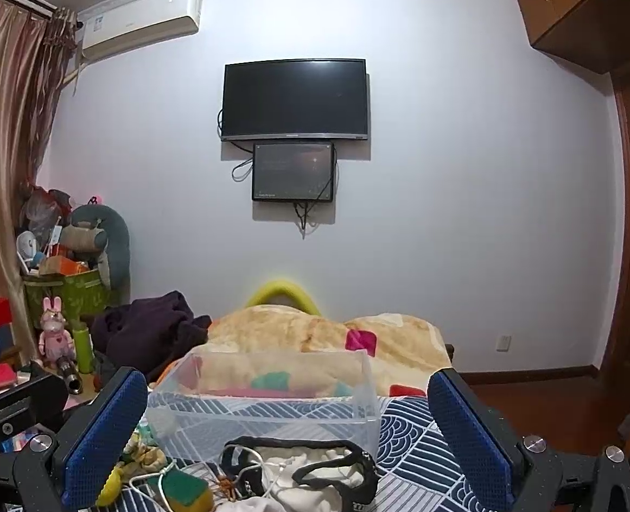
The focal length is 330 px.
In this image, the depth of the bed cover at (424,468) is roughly 0.29m.
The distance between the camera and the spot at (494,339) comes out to 1.69m.
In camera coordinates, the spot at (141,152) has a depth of 1.70m.
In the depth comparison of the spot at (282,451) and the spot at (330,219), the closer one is the spot at (282,451).
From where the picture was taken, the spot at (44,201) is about 1.55m away.
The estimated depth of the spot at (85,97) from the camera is 1.68m.
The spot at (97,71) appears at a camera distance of 1.65m.
